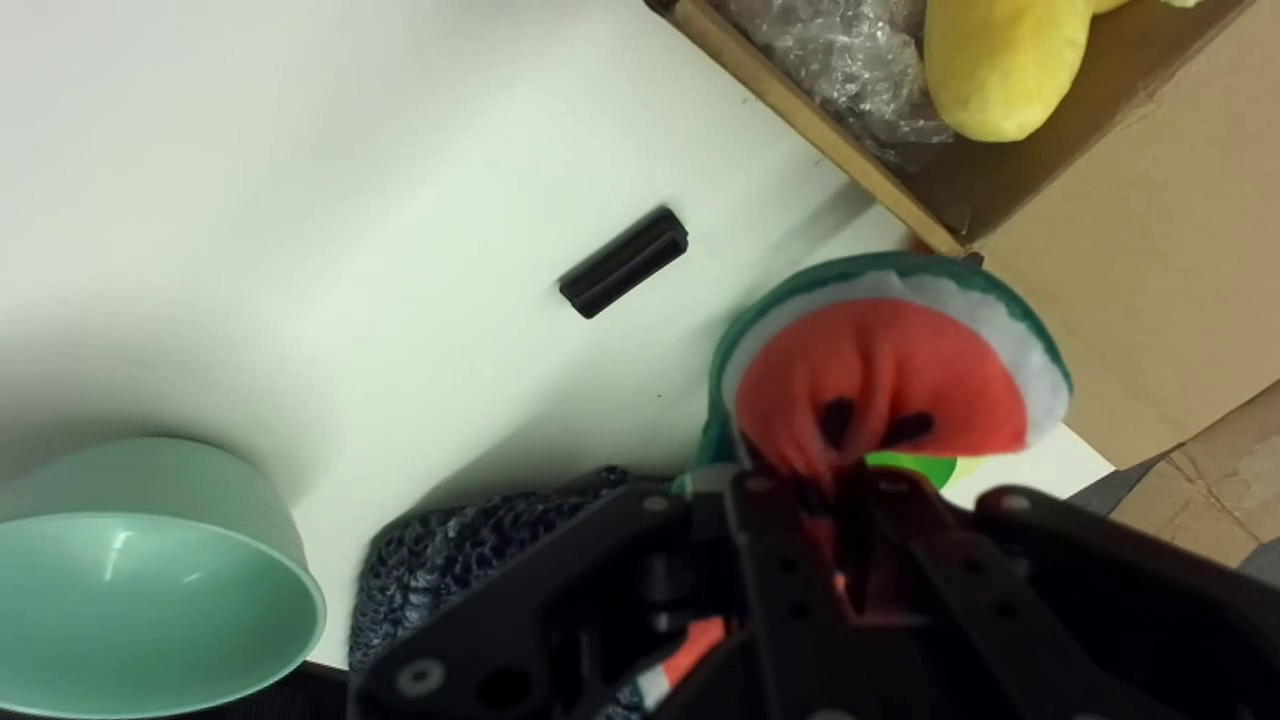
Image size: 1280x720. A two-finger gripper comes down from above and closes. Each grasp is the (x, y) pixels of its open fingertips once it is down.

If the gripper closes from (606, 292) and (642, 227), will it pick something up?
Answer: No

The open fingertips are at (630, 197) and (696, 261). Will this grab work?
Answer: Yes

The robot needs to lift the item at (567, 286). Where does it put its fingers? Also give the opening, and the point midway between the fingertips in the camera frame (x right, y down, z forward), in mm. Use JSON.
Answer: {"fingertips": [[548, 304], [703, 226]], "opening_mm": 89, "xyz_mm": [-10, -50, 376]}

